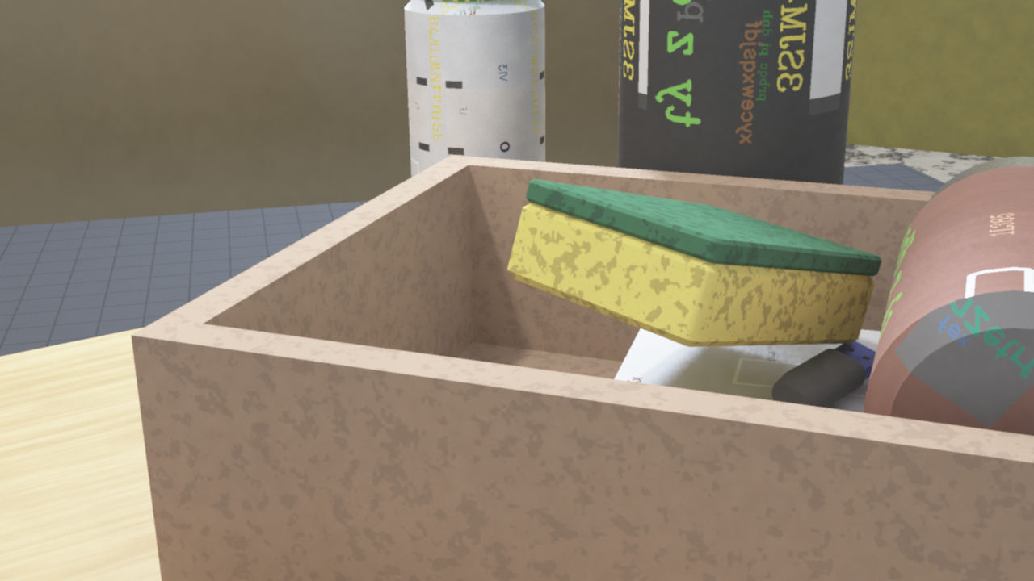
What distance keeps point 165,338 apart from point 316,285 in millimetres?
70

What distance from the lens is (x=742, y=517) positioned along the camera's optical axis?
26.7 cm

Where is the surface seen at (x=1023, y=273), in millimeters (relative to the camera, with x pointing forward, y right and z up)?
(273, 110, 4)

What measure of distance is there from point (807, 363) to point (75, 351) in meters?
0.296

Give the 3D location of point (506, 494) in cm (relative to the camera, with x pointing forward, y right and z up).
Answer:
(28.6, -0.2, -4.7)

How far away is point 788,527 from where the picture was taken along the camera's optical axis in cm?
26.4

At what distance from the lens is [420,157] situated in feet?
1.814

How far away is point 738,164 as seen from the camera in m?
0.451

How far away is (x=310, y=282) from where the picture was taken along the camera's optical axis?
14.45 inches

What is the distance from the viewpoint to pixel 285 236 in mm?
644

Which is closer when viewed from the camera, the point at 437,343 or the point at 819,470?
the point at 819,470

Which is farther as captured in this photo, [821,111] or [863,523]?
[821,111]

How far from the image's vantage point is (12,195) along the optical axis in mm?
792

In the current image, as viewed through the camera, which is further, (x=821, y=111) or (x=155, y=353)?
(x=821, y=111)

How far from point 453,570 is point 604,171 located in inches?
7.90

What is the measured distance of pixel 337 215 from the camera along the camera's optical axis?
680mm

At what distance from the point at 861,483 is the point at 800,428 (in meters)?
0.016
